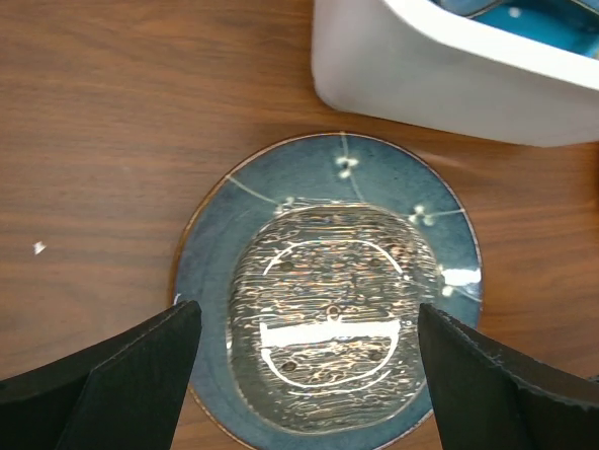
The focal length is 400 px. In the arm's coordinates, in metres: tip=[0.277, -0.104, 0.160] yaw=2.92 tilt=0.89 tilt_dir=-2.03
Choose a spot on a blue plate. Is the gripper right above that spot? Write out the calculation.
Blue plate: at (314, 252)
Going straight down, the gripper lands at: (271, 288)
Offset right in the image ≈ 0.028 m
Offset up in the image ≈ 0.022 m
Image right, in the arm's axes = (cos(yaw), sin(yaw)) = (cos(2.92), sin(2.92)) = (-0.976, 0.220)
Image up, in the arm's axes = (-sin(yaw), cos(yaw)) = (-0.220, -0.976)
Move = offset right × image right + offset up × image up = 0.028 × (-0.976, 0.220) + 0.022 × (-0.220, -0.976) = (-0.032, -0.015) m
Goal = tip + move = (0.277, -0.104) + (-0.032, -0.015) = (0.245, -0.119) m
Length of the move = √((-0.032)² + (-0.015)²) = 0.035 m
Lined up (within 0.02 m)? 0.035 ≥ 0.02, so no
